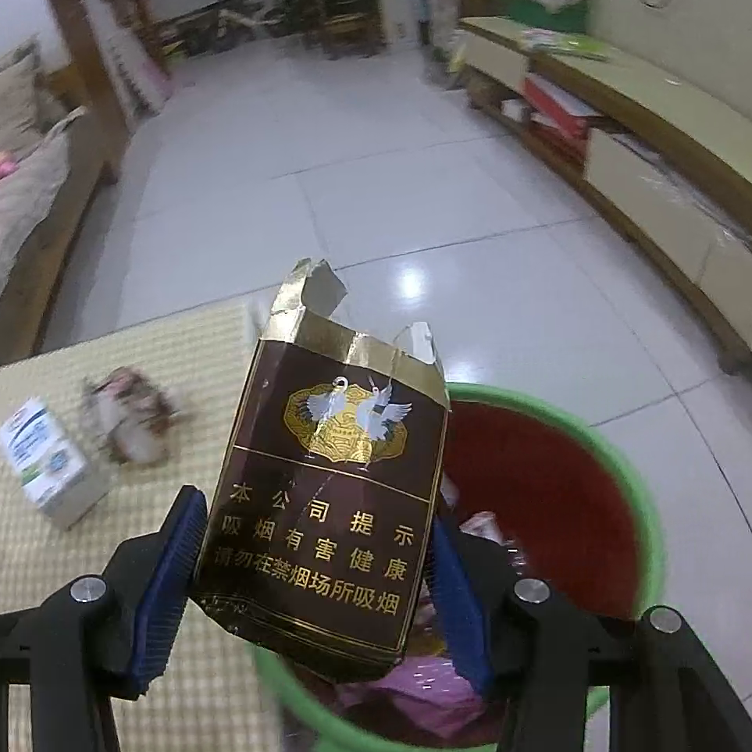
width (the torn brown cigarette pack):
0.05 meters
Euclidean distance the long TV cabinet at (698, 183) to the torn brown cigarette pack at (331, 479):
1.11 meters
the long TV cabinet or the torn brown cigarette pack farther away:
The long TV cabinet
